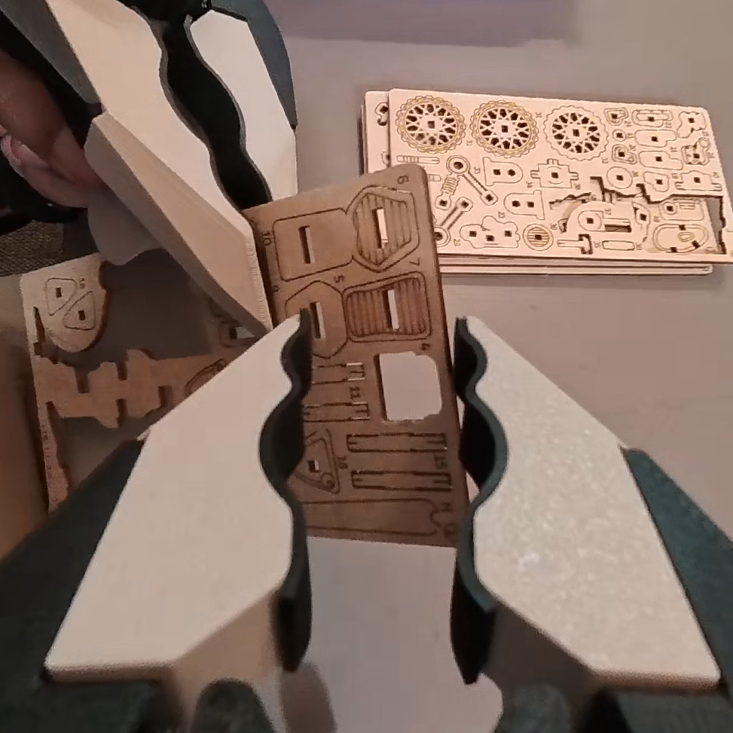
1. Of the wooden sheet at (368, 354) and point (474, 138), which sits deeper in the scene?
point (474, 138)
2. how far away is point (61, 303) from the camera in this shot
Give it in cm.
roughly 20.9 cm
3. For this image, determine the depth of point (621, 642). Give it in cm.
roughly 6.4 cm
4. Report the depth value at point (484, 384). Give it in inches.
roughly 4.2 in
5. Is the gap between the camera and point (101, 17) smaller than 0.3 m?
yep
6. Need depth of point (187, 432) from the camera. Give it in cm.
roughly 9.6 cm
